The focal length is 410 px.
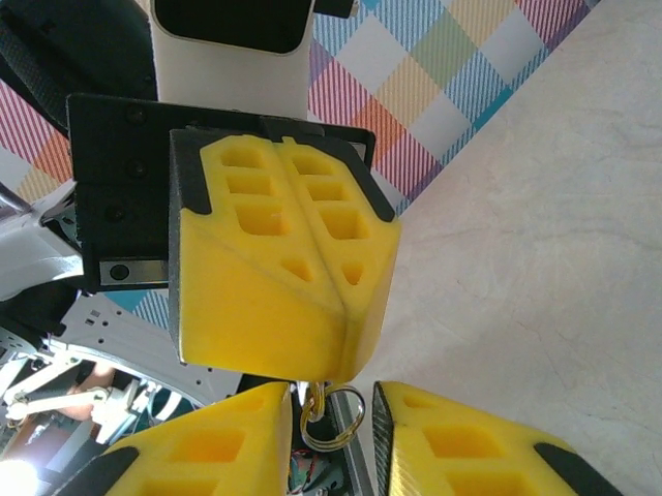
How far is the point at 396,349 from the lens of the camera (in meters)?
0.52

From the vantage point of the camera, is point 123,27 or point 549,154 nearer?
point 123,27

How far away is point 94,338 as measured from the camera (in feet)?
1.34

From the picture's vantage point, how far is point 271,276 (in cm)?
7.2

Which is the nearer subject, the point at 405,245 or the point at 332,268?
the point at 332,268

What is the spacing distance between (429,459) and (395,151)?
70.4 centimetres

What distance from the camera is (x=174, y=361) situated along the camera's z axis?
0.43m

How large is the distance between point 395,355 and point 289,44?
45.3 cm

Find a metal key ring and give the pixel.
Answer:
(359, 409)

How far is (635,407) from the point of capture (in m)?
0.29

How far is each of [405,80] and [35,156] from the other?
1.936 feet

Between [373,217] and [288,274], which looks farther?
[373,217]

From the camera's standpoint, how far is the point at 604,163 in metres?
0.43

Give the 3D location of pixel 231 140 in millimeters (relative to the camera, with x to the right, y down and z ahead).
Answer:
(-24, -28, 102)

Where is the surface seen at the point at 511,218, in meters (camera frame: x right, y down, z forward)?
(0.228, -0.038, 0.497)

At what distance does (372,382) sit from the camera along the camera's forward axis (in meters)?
0.52

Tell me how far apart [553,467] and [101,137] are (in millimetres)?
125

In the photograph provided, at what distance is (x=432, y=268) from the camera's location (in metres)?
0.56
